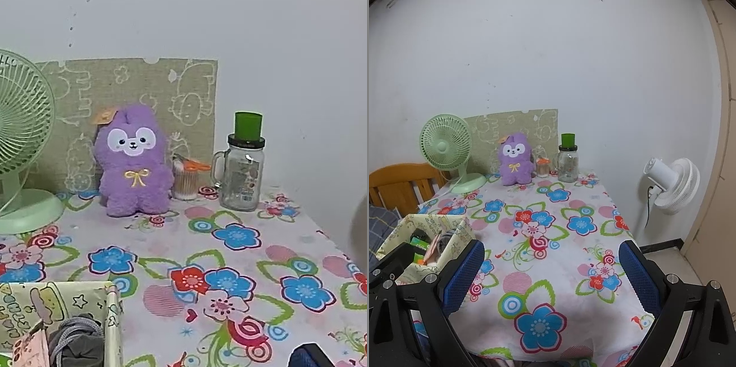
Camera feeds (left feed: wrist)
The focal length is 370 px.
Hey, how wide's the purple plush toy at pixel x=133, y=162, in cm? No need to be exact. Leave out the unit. 13
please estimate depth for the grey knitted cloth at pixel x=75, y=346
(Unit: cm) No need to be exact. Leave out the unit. 28
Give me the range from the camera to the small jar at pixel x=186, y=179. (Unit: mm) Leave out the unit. 718
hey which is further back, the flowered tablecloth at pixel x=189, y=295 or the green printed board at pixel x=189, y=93 green printed board
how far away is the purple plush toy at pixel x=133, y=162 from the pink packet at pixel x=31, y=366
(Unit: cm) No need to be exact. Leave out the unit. 46
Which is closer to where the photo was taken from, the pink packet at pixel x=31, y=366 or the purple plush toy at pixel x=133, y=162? pink packet
